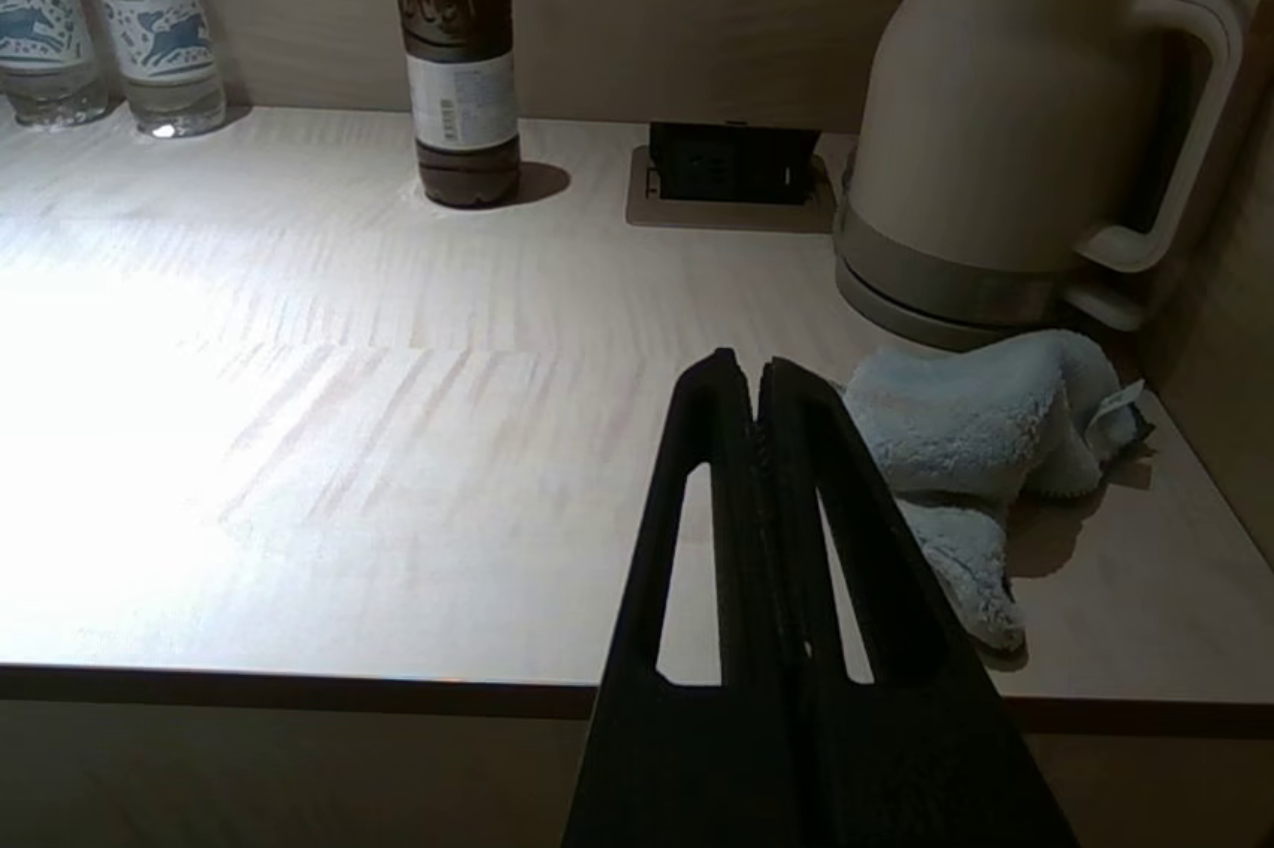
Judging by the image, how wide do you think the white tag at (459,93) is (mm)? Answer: 60
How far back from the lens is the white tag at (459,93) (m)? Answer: 0.560
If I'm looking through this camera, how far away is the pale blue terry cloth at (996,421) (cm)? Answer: 35.0
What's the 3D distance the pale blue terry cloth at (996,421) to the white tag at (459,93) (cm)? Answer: 37.5
